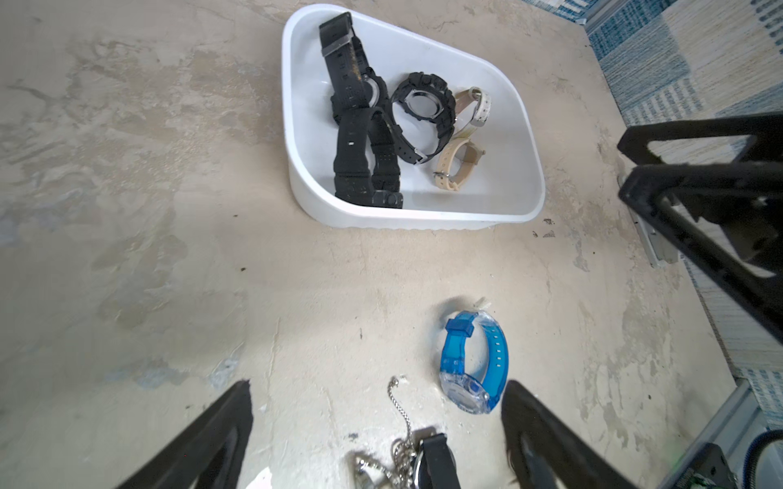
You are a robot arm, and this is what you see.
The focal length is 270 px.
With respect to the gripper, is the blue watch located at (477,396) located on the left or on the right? Compared with the jaws, the blue watch located at (477,396) is off to the right.
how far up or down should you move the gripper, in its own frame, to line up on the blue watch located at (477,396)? For the arm to point straight at the blue watch located at (477,396), its up/down shift in gripper coordinates is 4.2 inches down.
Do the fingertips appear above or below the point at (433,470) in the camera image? The fingertips appear above the point at (433,470) in the camera image.
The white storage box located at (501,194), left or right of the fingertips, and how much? Relative to the jaws, the side-to-side position of the white storage box located at (501,194) is 5.4 inches right.
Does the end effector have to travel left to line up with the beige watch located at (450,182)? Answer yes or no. no
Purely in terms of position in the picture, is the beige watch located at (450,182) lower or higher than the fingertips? The beige watch located at (450,182) is higher in the picture.
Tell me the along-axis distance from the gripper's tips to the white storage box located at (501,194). The fingertips would come level with the white storage box located at (501,194) after a forward move of 9.0 inches.
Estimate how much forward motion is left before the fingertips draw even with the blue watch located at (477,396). Depth-wise, along the approach, the blue watch located at (477,396) lies in front of the fingers by 2.8 inches.
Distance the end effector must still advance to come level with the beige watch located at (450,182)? Counting only the direction the gripper points, the beige watch located at (450,182) is ahead of the jaw tips by 8.3 inches.
